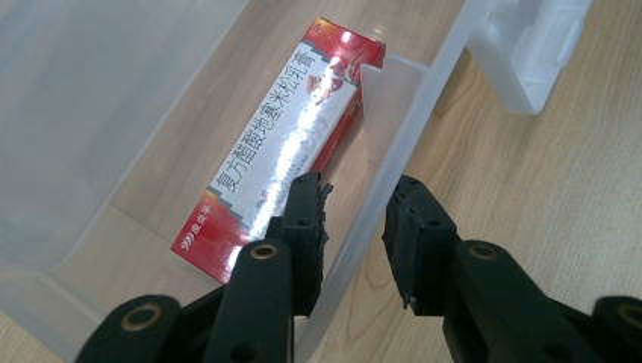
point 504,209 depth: 16.8 centimeters.
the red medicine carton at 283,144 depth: 15.9 centimeters.
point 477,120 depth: 18.1 centimeters.
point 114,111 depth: 21.3 centimeters.
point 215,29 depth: 21.7 centimeters.
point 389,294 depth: 16.5 centimeters.
